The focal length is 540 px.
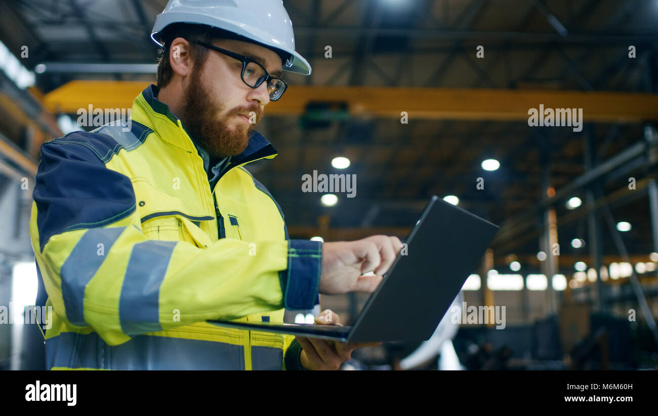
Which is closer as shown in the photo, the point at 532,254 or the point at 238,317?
the point at 238,317

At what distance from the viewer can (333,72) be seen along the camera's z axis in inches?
386

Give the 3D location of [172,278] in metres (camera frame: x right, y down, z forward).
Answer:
(-0.22, 0.10, 0.76)

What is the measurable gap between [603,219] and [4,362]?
18.4 metres

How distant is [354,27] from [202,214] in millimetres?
6879

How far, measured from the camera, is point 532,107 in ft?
26.0

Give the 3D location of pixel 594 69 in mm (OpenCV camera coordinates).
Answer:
(4987, -2600, 10117)

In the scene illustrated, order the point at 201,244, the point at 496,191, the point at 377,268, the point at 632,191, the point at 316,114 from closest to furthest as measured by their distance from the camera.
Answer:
the point at 377,268 → the point at 201,244 → the point at 316,114 → the point at 632,191 → the point at 496,191

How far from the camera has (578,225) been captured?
15.8m

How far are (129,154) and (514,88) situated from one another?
9.31 m

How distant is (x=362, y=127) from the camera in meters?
11.5

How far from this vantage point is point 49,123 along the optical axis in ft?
25.6

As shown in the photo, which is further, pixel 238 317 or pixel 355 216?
pixel 355 216

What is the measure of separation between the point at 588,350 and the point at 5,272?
8644 mm

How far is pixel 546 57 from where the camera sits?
32.2 feet

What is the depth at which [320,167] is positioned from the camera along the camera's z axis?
14898 mm

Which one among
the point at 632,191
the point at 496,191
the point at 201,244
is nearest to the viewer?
the point at 201,244

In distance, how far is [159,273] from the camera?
769 millimetres

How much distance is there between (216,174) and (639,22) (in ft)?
30.8

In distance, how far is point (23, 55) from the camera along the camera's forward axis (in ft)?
25.1

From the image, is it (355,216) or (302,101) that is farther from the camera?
(355,216)

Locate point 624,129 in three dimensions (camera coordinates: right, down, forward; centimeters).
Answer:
(674, -179, 1231)
